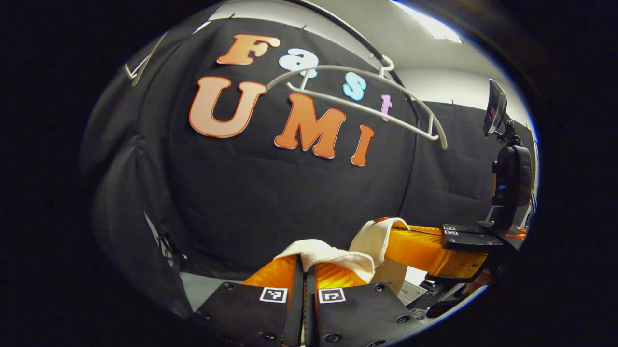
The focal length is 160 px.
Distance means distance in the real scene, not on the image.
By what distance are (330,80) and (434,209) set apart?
1.210m

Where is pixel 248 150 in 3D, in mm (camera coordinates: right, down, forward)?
(-255, -120, 607)

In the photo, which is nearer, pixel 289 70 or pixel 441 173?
pixel 289 70

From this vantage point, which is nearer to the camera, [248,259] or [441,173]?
[248,259]

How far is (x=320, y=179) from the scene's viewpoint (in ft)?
2.569

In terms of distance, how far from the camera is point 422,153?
989 millimetres

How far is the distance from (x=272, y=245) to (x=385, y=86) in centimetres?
137.6

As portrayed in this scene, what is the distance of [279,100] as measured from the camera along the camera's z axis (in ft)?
2.003

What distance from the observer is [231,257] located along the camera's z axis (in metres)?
0.705

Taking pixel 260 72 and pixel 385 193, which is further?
pixel 385 193

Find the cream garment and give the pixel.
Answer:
[333, 254]

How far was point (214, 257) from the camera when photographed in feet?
2.197

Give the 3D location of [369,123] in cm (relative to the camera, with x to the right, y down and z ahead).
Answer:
(35.9, -35.3, 82.6)

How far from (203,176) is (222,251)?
49.7cm

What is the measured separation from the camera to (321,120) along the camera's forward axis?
2.354ft

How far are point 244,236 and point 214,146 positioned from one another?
51.4 centimetres

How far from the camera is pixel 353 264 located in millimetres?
85

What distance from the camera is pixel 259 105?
57.9cm
